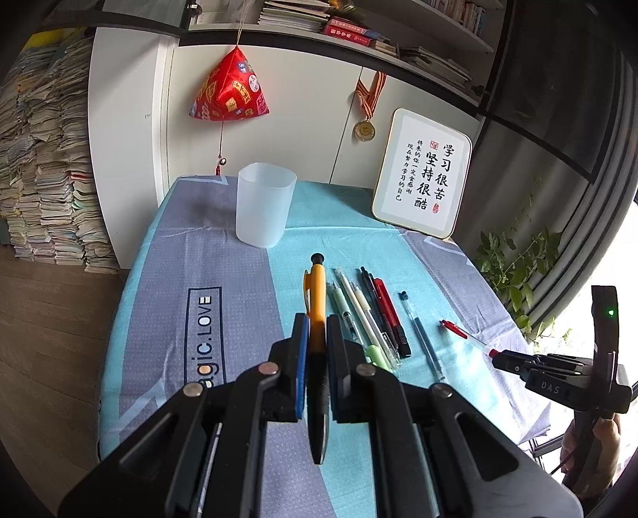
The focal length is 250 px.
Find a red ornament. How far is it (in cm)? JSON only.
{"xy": [231, 94], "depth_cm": 39.5}
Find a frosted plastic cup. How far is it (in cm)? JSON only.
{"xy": [253, 214], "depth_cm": 29.4}
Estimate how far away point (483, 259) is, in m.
0.601
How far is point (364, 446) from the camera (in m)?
0.166
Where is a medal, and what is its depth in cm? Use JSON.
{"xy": [364, 130], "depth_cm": 64.9}
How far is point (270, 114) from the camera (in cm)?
57.4
